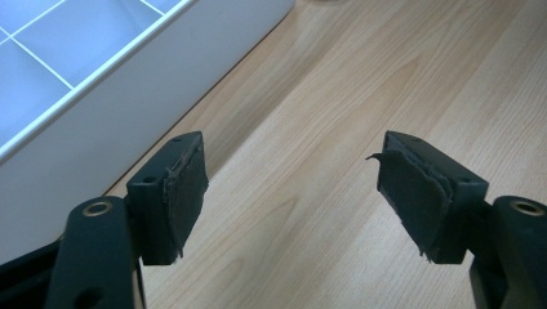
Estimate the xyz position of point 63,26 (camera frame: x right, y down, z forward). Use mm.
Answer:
(-124, -76, 164)

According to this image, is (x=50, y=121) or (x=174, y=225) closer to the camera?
(x=174, y=225)

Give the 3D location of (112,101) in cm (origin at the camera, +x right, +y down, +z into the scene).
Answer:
(-7.3, -2.4, 12.6)

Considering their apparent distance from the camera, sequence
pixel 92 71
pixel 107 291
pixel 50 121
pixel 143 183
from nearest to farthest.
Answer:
pixel 107 291, pixel 143 183, pixel 50 121, pixel 92 71

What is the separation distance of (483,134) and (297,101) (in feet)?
0.426

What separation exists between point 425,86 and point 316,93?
80 mm

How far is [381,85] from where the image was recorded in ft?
0.672

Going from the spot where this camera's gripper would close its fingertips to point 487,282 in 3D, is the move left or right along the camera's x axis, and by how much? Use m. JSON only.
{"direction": "right", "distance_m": 0.042}

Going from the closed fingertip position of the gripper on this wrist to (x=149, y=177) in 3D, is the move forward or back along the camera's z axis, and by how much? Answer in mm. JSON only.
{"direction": "back", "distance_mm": 35}

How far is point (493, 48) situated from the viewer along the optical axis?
8.57 inches

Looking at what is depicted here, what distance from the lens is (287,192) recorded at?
6.93 inches

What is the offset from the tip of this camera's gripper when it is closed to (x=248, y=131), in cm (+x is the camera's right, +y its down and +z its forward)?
(-2.2, -1.1, 8.3)

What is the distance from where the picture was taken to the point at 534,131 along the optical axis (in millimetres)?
192

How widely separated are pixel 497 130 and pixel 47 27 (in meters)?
0.291

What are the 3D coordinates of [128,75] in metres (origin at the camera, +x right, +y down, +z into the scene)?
(-0.065, -0.036, 0.125)

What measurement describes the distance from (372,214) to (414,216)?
0.094m

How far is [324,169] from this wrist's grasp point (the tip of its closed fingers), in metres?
0.080

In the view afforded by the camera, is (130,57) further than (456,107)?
No

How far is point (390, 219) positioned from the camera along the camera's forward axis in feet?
0.559

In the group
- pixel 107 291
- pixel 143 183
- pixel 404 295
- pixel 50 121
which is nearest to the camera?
pixel 107 291

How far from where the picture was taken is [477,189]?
0.218ft

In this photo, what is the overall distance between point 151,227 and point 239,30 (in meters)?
0.144

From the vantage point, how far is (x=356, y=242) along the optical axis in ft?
0.542

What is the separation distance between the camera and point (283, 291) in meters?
0.156

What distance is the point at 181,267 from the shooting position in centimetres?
16.0

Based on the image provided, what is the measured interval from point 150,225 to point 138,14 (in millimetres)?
158

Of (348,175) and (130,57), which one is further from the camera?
(348,175)
